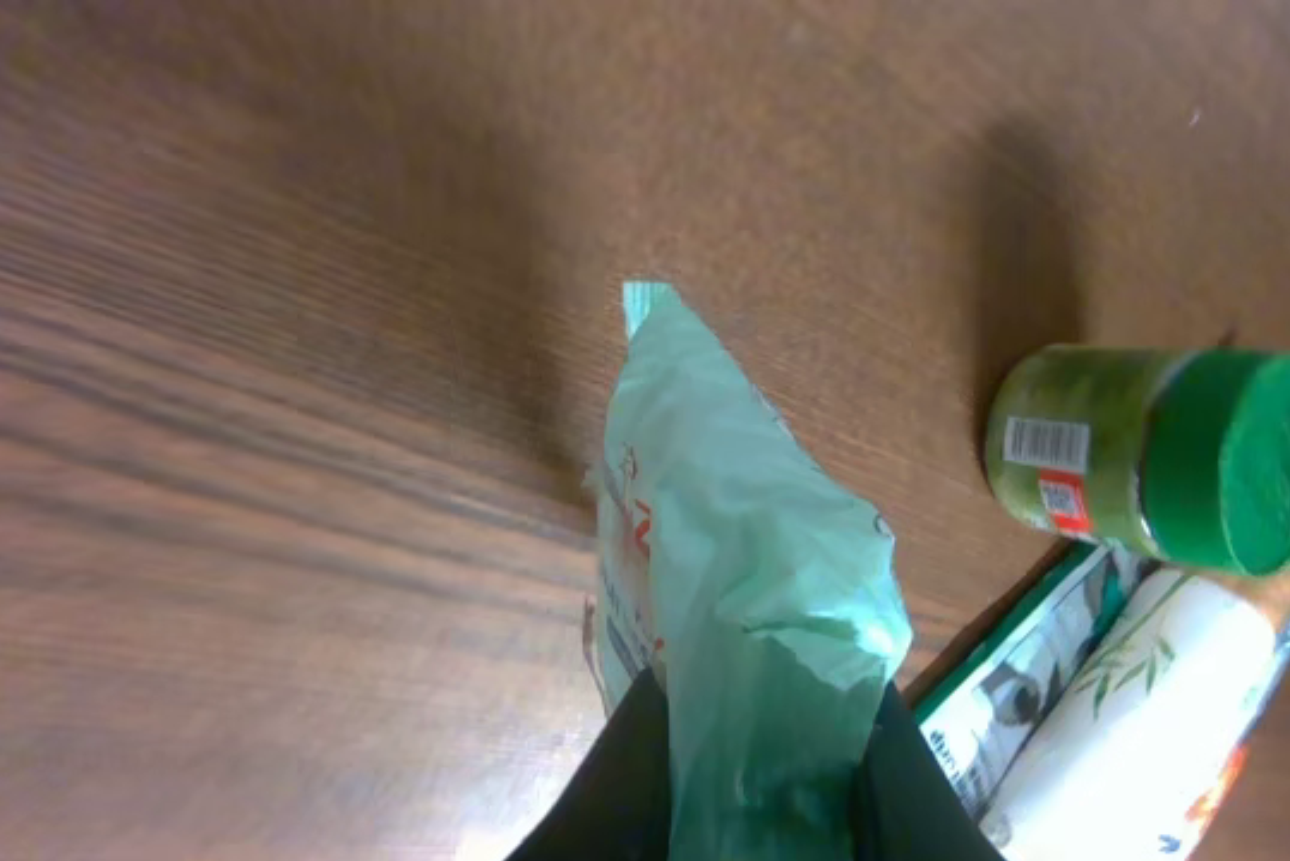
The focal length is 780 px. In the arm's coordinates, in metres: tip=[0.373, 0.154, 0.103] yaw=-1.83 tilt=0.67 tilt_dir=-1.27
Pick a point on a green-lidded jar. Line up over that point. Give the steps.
Green-lidded jar: pixel (1154, 444)
Spot straight below the gripper: (493, 536)
Gap right in the picture: about 0.165 m
Gap up in the picture: about 0.018 m
Picture right, in the arm's axes = (cos(yaw), sin(yaw)) = (cos(-1.83), sin(-1.83)) = (-0.256, -0.967)
Picture up, in the arm's axes = (-sin(yaw), cos(yaw)) = (0.967, -0.256)
Move = gap right * picture right + gap up * picture up = 0.165 * (-0.256, -0.967) + 0.018 * (0.967, -0.256) = (-0.025, -0.164) m
New position = tip + move = (0.373, 0.154) + (-0.025, -0.164) = (0.348, -0.010) m
Distance to move = sqrt((-0.025)^2 + (-0.164)^2) = 0.166 m
Lined up before the move (within 0.02 m)? 0.166 >= 0.02, so no
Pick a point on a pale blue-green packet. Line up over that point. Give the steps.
Pale blue-green packet: pixel (749, 598)
Spot straight below the gripper: (493, 536)
Gap right in the picture: about -0.008 m, after correcting for the viewing angle (in raw pixels, the point is right of the landing spot)
Gap up in the picture: about 0.019 m, after correcting for the viewing angle (in raw pixels, the point is below the landing spot)
Picture right, in the arm's axes = (cos(yaw), sin(yaw)) = (cos(-1.83), sin(-1.83)) = (-0.256, -0.967)
Picture up, in the arm's axes = (-sin(yaw), cos(yaw)) = (0.967, -0.256)
Move = gap right * picture right + gap up * picture up = -0.008 * (-0.256, -0.967) + 0.019 * (0.967, -0.256) = (0.020, 0.003) m
New position = tip + move = (0.373, 0.154) + (0.020, 0.003) = (0.393, 0.157) m
Distance to move = sqrt(0.020^2 + 0.003^2) = 0.02022 m
Lined up before the move (within 0.02 m)? 0.02022 >= 0.02, so no
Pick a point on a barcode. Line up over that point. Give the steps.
Barcode: pixel (1041, 442)
Spot straight below the gripper: (493, 536)
Gap right in the picture: about 0.164 m
Gap up in the picture: about 0.016 m
Picture right, in the arm's axes = (cos(yaw), sin(yaw)) = (cos(-1.83), sin(-1.83)) = (-0.256, -0.967)
Picture up, in the arm's axes = (-sin(yaw), cos(yaw)) = (0.967, -0.256)
Move = gap right * picture right + gap up * picture up = 0.164 * (-0.256, -0.967) + 0.016 * (0.967, -0.256) = (-0.027, -0.163) m
New position = tip + move = (0.373, 0.154) + (-0.027, -0.163) = (0.346, -0.009) m
Distance to move = sqrt((-0.027)^2 + (-0.163)^2) = 0.165 m
Lined up before the move (within 0.02 m)? 0.165 >= 0.02, so no
